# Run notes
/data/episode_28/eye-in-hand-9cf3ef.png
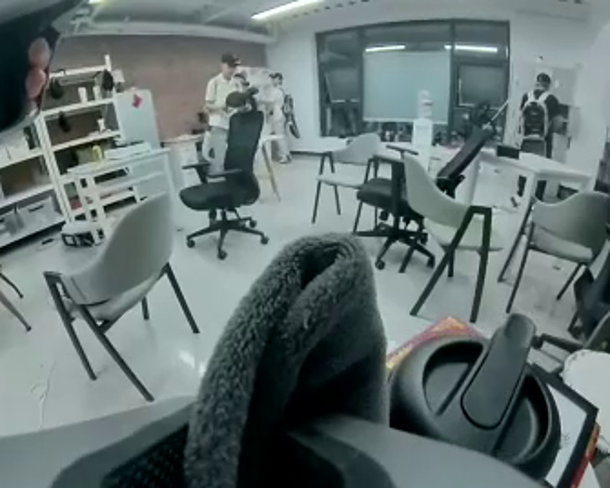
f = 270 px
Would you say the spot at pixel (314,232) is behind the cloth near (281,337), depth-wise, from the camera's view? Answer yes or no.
yes

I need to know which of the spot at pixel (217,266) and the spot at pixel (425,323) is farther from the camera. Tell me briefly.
I'd go with the spot at pixel (217,266).

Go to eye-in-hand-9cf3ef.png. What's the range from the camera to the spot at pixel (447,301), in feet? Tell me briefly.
5.2 feet.

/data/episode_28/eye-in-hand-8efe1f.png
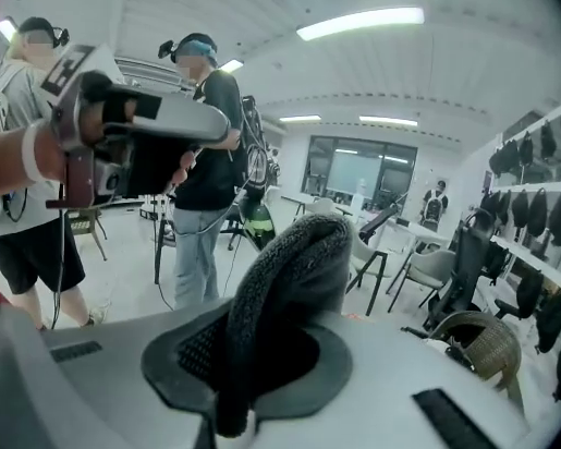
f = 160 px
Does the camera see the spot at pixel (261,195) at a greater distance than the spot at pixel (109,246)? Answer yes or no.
no

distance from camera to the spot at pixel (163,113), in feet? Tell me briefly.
The depth is 0.3 feet.

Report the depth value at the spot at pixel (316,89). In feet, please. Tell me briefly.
Looks like 9.3 feet.

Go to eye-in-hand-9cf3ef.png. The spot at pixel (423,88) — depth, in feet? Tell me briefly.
The depth is 15.0 feet.

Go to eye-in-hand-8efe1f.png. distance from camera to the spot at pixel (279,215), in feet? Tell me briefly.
About 13.3 feet.

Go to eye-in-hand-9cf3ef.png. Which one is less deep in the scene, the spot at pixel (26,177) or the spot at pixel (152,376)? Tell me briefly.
The nearer one is the spot at pixel (152,376).

